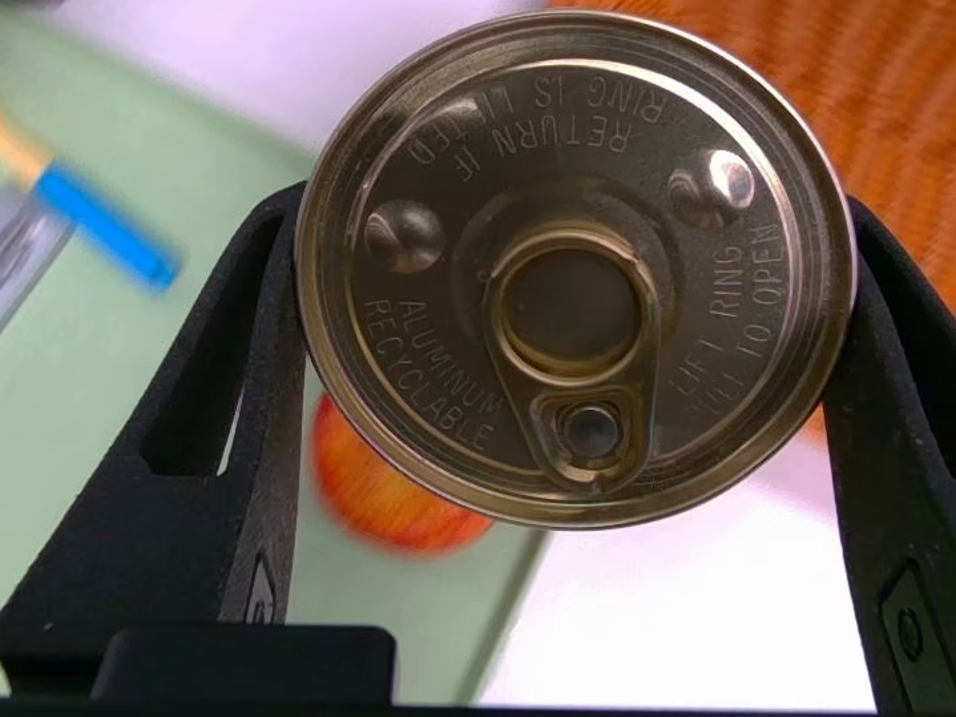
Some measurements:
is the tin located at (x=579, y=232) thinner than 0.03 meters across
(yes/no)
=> no
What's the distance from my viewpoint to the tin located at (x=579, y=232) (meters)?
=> 0.099 meters
